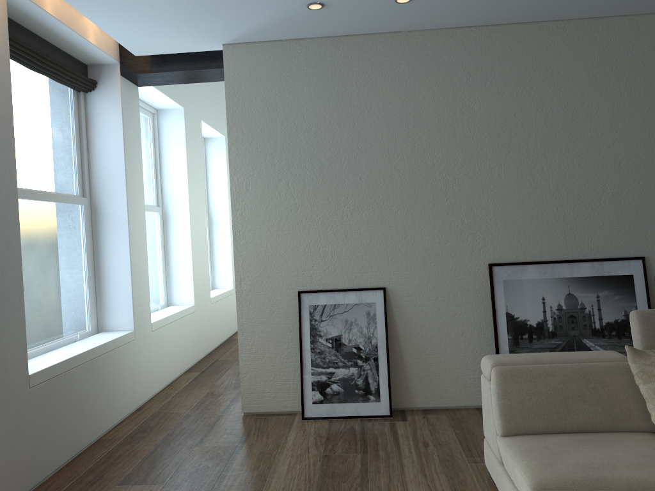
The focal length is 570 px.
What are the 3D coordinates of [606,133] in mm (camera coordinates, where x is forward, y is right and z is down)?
(4384, 2153, -868)

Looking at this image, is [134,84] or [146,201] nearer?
[134,84]

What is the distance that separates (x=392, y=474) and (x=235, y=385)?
2.57 meters

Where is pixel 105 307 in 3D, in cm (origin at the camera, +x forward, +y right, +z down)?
(496, -194, 55)

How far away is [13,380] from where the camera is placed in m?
3.23

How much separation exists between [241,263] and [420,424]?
1.86 metres

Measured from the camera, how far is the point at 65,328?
175 inches

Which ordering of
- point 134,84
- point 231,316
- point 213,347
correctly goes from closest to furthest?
point 134,84 → point 213,347 → point 231,316

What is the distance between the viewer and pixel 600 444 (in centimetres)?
263

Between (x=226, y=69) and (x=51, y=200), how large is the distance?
1693 millimetres

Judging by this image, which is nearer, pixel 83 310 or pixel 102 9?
pixel 102 9

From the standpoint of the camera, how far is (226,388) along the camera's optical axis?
5449 mm

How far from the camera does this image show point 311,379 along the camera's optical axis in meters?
4.44

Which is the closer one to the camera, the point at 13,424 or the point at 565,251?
the point at 13,424

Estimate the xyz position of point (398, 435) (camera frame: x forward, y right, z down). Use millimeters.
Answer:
(3969, 499, 1327)

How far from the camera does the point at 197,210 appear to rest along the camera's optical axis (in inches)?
277

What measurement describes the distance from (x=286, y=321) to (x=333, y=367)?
525mm

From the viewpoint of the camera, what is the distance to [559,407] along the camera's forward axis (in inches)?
111

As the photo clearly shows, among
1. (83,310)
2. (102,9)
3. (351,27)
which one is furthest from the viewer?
(83,310)

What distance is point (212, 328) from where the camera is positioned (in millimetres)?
7403

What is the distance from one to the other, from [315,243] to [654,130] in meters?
2.76

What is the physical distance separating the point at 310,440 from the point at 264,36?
305 centimetres

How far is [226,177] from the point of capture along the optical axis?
8.68 m
